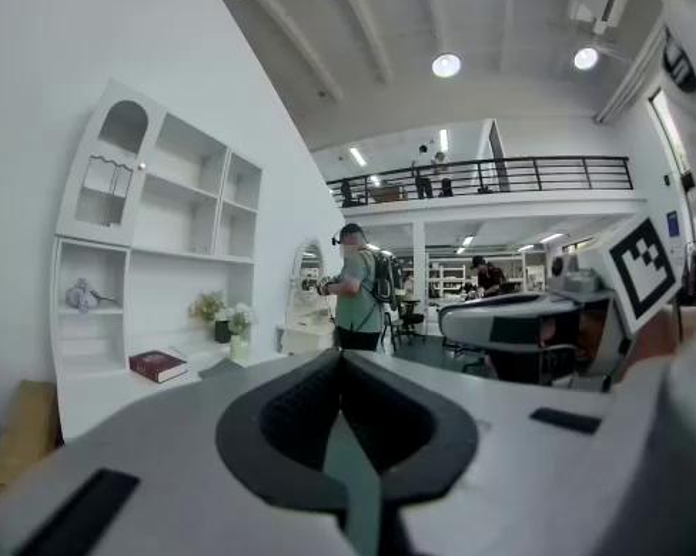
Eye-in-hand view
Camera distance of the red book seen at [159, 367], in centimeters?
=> 67.1 cm
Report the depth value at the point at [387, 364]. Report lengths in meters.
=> 0.095 m
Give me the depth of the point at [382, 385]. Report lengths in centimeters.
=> 8.1 cm
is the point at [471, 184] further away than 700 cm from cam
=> No
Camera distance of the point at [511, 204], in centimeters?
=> 372.2 cm
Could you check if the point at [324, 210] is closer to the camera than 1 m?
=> No
